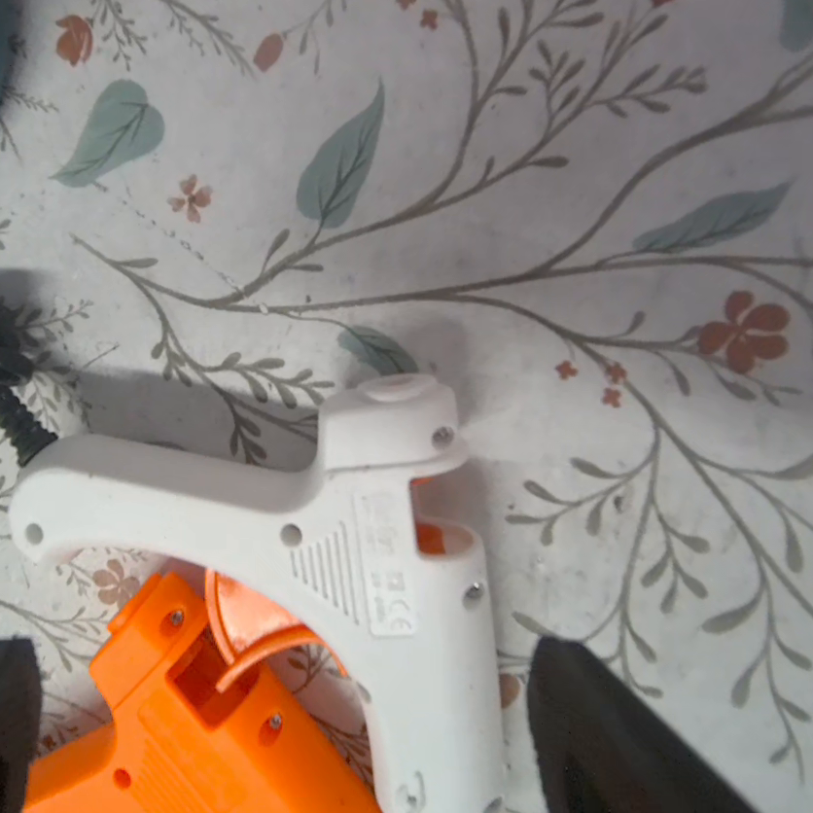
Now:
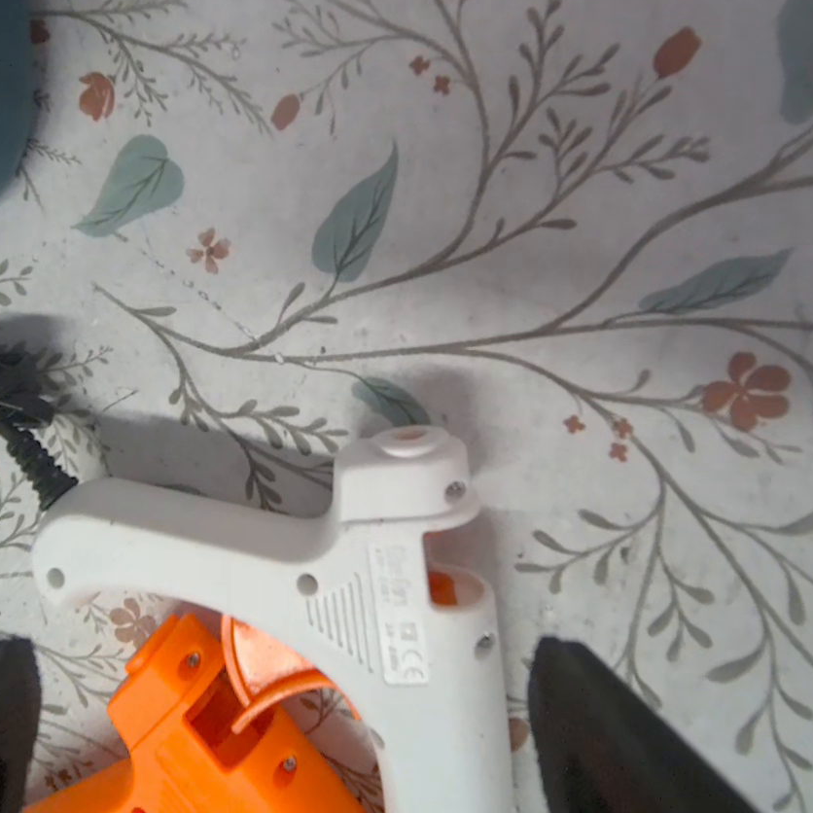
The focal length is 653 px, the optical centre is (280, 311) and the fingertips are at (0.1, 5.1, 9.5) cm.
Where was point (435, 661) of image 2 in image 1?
[423, 611]
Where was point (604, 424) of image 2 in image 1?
[597, 369]
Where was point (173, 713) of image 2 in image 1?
[155, 671]
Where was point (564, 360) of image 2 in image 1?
[556, 303]
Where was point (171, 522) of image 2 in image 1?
[152, 475]
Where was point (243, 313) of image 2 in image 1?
[226, 263]
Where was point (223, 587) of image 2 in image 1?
[205, 541]
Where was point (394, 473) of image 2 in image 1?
[380, 418]
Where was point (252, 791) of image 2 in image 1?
[236, 749]
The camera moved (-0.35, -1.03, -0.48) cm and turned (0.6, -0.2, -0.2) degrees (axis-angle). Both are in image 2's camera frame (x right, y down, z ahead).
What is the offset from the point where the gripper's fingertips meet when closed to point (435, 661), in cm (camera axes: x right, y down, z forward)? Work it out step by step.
Same point in image 1: (423, 611)
Lens distortion: small, but non-square pixels can throw off triangulation
Depth by eye: about 14.3 cm
Right of the camera: about 3.4 cm
Down from the camera: about 7.2 cm
From the fingertips = (right, down, depth) - fingertips = (3.4, 7.2, 14.3) - (0.1, 5.1, 9.5) = (3.3, 2.1, 4.8) cm
If I closed now, would that point be between the fingertips? no
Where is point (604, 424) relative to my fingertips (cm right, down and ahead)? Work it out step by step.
Same point in image 1: (597, 369)
Lens distortion: small, but non-square pixels can throw off triangulation
Depth by eye: about 14.9 cm
Right of the camera: about 7.4 cm
Down from the camera: about 2.4 cm
From the fingertips = (right, down, depth) - fingertips = (7.4, 2.4, 14.9) - (0.1, 5.1, 9.5) = (7.3, -2.7, 5.4) cm
If I closed now, would that point be between the fingertips? no
